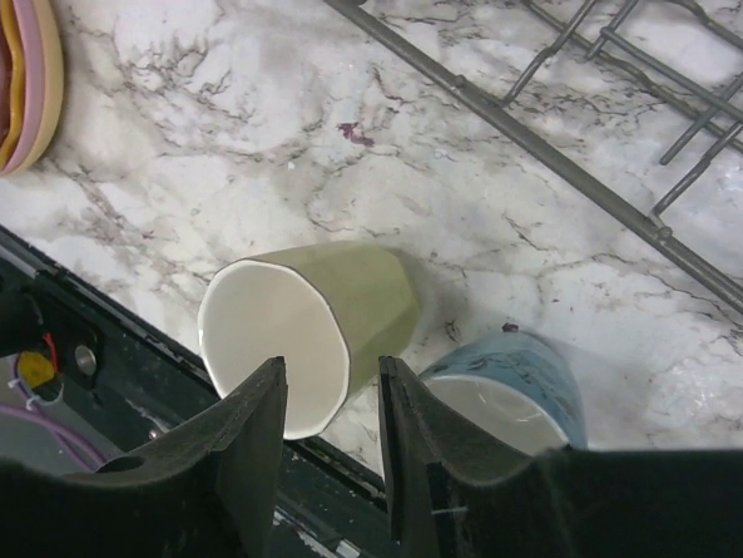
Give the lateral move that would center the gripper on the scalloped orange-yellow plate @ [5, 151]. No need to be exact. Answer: left by 11 in
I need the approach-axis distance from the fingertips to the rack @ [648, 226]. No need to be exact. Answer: 4 in
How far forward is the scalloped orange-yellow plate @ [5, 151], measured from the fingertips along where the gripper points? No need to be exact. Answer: 10 in
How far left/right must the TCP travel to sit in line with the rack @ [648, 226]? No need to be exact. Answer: right by 6 in
